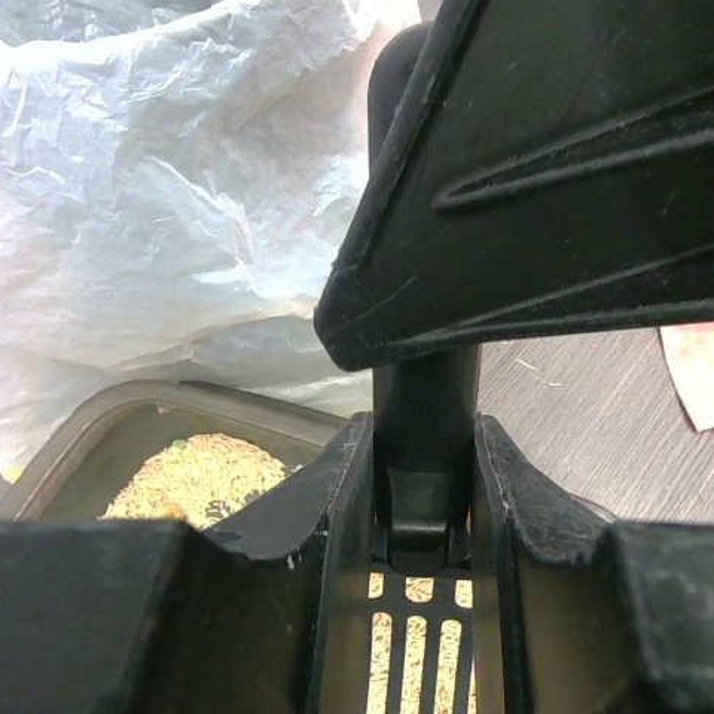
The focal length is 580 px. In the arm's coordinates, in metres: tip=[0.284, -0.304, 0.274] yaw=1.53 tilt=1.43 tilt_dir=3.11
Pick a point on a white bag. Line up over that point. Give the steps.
White bag: pixel (155, 179)
Going straight down, the gripper lands at: (416, 425)
Offset right in the image ~ -0.100 m
Offset up in the image ~ 0.107 m
Image right, in the arm's axes = (cos(yaw), sin(yaw)) = (cos(1.53), sin(1.53)) = (0.041, 0.999)
Image up, in the arm's axes = (-sin(yaw), cos(yaw)) = (-0.999, 0.041)
Move = offset right * image right + offset up * image up = -0.100 * (0.041, 0.999) + 0.107 * (-0.999, 0.041) = (-0.111, -0.096) m
New position = tip + move = (0.284, -0.304) + (-0.111, -0.096) = (0.173, -0.400) m
Distance to move = sqrt((-0.111)**2 + (-0.096)**2) = 0.147 m
Lined up already (within 0.02 m)? 0.147 >= 0.02, so no
